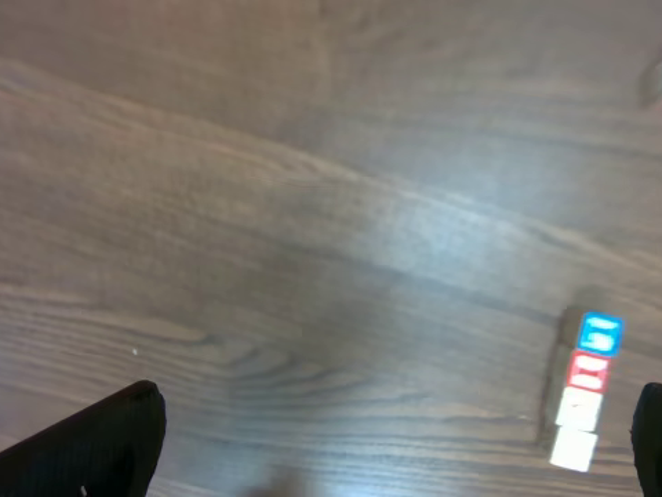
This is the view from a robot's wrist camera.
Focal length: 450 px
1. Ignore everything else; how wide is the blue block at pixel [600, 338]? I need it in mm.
roughly 32 mm
